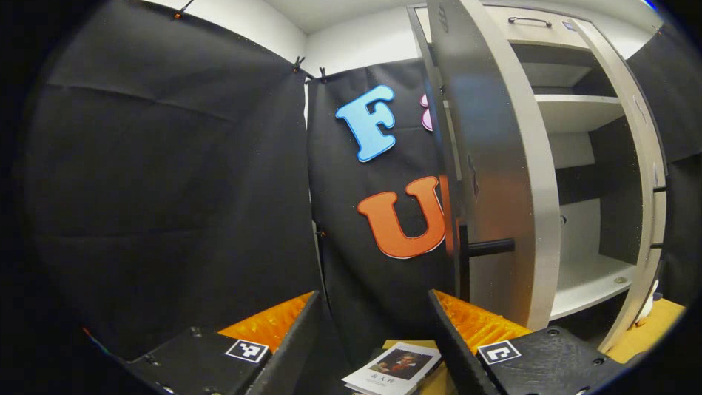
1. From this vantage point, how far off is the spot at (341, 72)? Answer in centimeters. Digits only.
98.5
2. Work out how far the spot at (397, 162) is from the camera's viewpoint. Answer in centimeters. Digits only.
90.3
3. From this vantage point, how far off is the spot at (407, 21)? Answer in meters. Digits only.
1.242
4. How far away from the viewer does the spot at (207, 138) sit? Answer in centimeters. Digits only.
57.2
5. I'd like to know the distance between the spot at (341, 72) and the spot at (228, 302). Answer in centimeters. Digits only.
115.7
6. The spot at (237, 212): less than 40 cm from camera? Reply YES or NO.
NO
